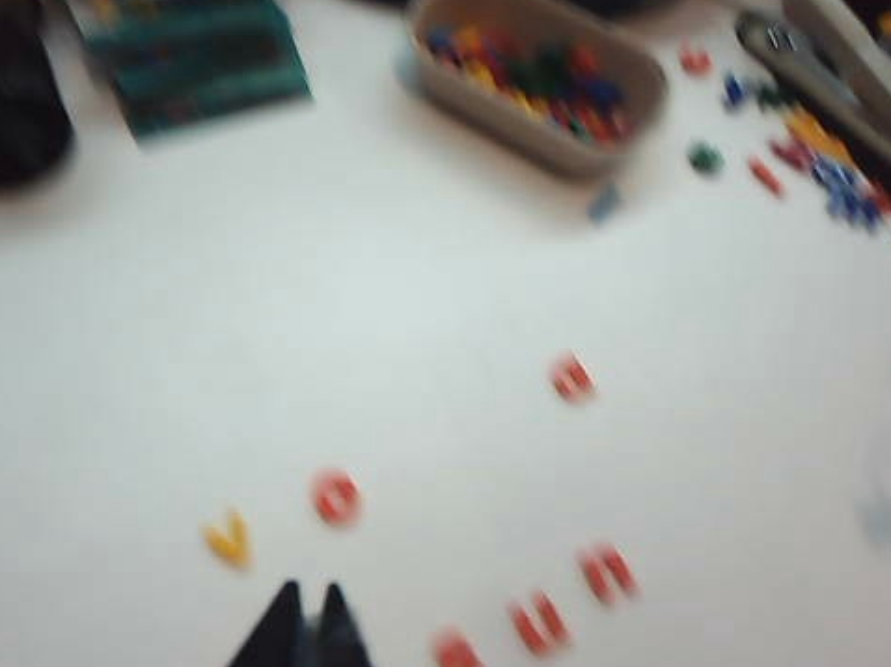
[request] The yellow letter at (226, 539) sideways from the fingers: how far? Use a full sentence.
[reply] To be in line with the yellow letter at (226, 539), the fingertips should slide 80 millimetres to the left.
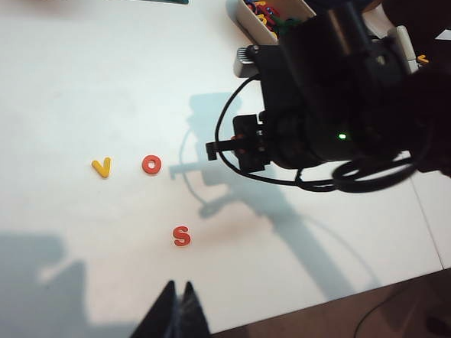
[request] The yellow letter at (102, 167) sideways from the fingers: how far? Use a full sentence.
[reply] To be in line with the yellow letter at (102, 167), the fingertips should slide 127 millimetres to the left.
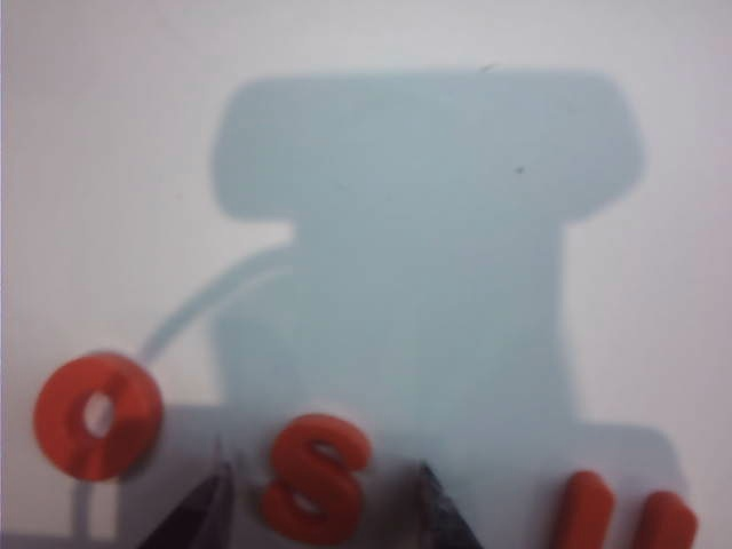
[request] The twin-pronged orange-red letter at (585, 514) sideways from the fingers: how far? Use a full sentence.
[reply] To be in line with the twin-pronged orange-red letter at (585, 514), the fingertips should slide 48 millimetres to the right.
